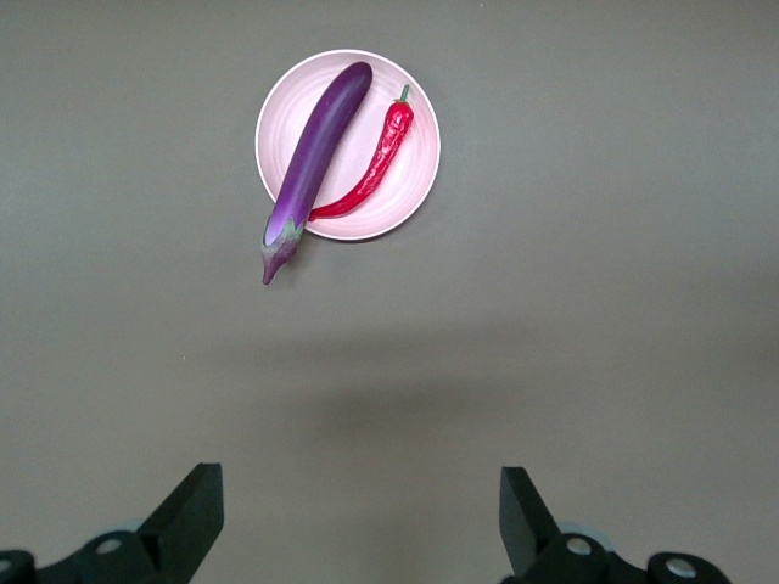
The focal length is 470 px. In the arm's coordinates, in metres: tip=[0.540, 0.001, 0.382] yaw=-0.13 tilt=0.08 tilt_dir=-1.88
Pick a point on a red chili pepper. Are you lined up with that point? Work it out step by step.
Red chili pepper: pixel (398, 118)
Where the gripper would land: (389, 297)
Offset right in the image ≈ 0.015 m
Offset up in the image ≈ 0.195 m
Image right, in the arm's axes = (cos(yaw), sin(yaw)) = (cos(-0.13), sin(-0.13)) = (0.992, -0.130)
Image up, in the arm's axes = (-sin(yaw), cos(yaw)) = (0.130, 0.992)
Move = offset right × image right + offset up × image up = 0.015 × (0.992, -0.130) + 0.195 × (0.130, 0.992) = (0.040, 0.191) m
Goal = tip + move = (0.540, 0.001) + (0.040, 0.191) = (0.580, 0.192) m
Length of the move = √(0.040² + 0.191²) = 0.195 m
Lined up (within 0.02 m)? 0.195 ≥ 0.02, so no
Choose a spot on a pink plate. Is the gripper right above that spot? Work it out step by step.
Pink plate: pixel (287, 106)
Where the gripper would land: (389, 297)
Offset right in the image ≈ -0.104 m
Offset up in the image ≈ 0.211 m
Image right, in the arm's axes = (cos(yaw), sin(yaw)) = (cos(-0.13), sin(-0.13)) = (0.992, -0.130)
Image up, in the arm's axes = (-sin(yaw), cos(yaw)) = (0.130, 0.992)
Move = offset right × image right + offset up × image up = -0.104 × (0.992, -0.130) + 0.211 × (0.130, 0.992) = (-0.076, 0.223) m
Goal = tip + move = (0.540, 0.001) + (-0.076, 0.223) = (0.464, 0.224) m
Length of the move = √((-0.076)² + 0.223²) = 0.236 m
Lined up (within 0.02 m)? 0.236 ≥ 0.02, so no
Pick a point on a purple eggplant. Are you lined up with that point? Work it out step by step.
Purple eggplant: pixel (342, 97)
Where the gripper would land: (389, 297)
Offset right in the image ≈ -0.043 m
Offset up in the image ≈ 0.213 m
Image right, in the arm's axes = (cos(yaw), sin(yaw)) = (cos(-0.13), sin(-0.13)) = (0.992, -0.130)
Image up, in the arm's axes = (-sin(yaw), cos(yaw)) = (0.130, 0.992)
Move = offset right × image right + offset up × image up = -0.043 × (0.992, -0.130) + 0.213 × (0.130, 0.992) = (-0.015, 0.217) m
Goal = tip + move = (0.540, 0.001) + (-0.015, 0.217) = (0.525, 0.218) m
Length of the move = √((-0.015)² + 0.217²) = 0.218 m
Lined up (within 0.02 m)? 0.218 ≥ 0.02, so no
